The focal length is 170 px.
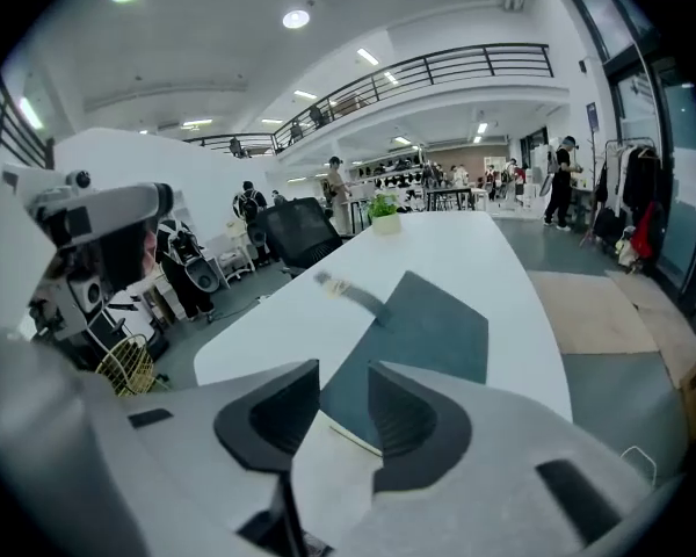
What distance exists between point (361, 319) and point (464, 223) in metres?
0.700

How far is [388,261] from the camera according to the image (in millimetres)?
506

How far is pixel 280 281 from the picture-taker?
262.2cm

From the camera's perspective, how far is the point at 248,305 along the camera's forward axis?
214.6 cm

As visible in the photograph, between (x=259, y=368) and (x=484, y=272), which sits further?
(x=484, y=272)

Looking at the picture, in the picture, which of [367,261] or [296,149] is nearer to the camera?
[367,261]

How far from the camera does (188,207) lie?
2.311m

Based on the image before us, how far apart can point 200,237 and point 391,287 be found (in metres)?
3.583

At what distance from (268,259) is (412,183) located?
163.74 inches

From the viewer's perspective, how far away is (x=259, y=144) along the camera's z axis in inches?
205.05

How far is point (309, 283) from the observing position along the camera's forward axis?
0.486 meters

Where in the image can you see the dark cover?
(427,322)

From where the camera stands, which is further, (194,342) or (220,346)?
(194,342)

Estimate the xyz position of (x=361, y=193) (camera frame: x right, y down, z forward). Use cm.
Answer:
(24.9, -155.3, 298.0)

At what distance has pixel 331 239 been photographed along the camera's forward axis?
1.199 m

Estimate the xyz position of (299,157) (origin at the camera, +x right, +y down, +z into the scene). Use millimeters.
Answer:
(-1563, -3996, 4924)

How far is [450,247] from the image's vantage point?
50.3 cm

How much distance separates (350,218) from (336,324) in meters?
3.515
